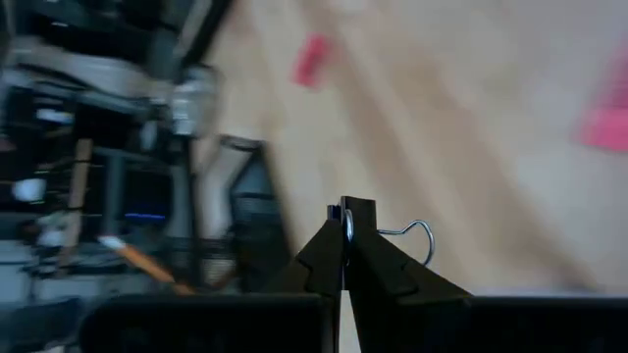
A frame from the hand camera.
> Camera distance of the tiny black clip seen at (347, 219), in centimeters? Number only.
10.4
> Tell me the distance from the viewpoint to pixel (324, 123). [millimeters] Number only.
297
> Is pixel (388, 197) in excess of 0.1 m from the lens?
Yep
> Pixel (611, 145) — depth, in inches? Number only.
5.4
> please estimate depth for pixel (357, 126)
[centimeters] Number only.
26.3
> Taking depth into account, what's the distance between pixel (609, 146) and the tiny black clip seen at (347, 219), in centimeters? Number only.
12.6
